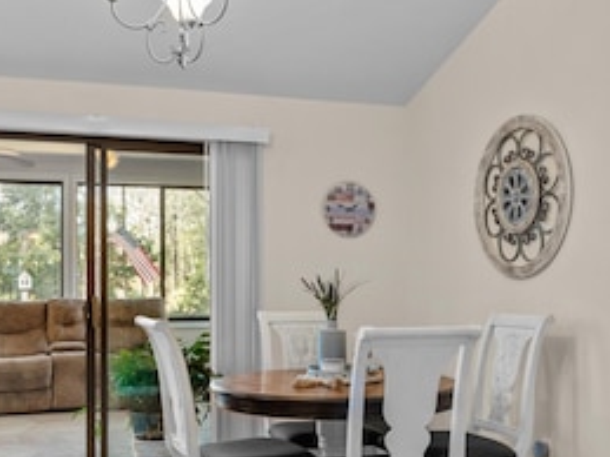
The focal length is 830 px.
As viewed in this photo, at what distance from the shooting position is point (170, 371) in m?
3.14

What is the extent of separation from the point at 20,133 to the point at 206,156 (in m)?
1.04

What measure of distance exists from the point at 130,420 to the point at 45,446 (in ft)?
3.47

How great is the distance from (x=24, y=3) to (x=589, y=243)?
2824 mm

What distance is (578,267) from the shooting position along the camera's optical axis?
364 centimetres

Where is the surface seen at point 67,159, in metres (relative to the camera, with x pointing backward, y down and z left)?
(-5.02, -0.41, 1.43)

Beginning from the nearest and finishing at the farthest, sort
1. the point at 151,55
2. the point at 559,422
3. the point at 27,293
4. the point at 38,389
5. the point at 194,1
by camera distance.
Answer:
the point at 194,1 → the point at 559,422 → the point at 151,55 → the point at 27,293 → the point at 38,389

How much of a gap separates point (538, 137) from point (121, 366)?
2579 mm

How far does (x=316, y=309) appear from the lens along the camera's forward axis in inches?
195

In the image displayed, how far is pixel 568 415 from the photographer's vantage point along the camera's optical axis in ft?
12.0

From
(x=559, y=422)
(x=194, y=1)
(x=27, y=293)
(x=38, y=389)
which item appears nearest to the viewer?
(x=194, y=1)

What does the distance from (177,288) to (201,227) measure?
397 millimetres

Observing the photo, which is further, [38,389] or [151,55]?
[38,389]

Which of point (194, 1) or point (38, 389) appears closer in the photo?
point (194, 1)

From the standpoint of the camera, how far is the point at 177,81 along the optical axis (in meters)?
4.80

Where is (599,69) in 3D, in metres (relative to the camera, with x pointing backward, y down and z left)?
(-3.56, -0.67, -1.25)

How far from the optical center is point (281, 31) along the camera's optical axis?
4.42 m

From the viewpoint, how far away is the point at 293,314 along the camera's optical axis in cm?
436

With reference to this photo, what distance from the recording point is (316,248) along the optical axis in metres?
5.09

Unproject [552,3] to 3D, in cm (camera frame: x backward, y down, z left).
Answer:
(-392, -104, -115)

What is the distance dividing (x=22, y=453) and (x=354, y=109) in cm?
306

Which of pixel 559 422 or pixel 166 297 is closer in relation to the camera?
pixel 559 422

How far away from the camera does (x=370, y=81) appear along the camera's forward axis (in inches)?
197
